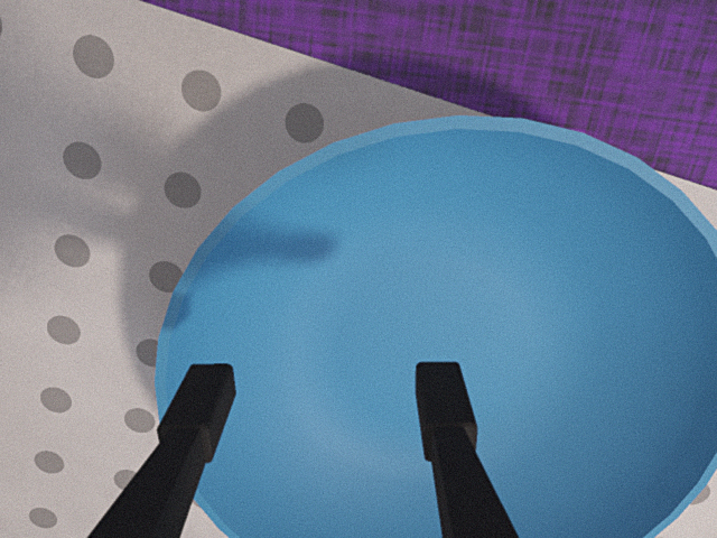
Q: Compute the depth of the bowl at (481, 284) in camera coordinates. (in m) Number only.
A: 0.179
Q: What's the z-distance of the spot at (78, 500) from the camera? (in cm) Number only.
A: 22.3
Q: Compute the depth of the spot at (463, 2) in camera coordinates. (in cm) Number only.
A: 15.2
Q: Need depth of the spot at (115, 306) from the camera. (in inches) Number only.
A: 7.4
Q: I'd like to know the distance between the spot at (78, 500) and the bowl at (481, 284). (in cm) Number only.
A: 18.3
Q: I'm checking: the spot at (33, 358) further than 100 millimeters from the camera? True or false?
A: true
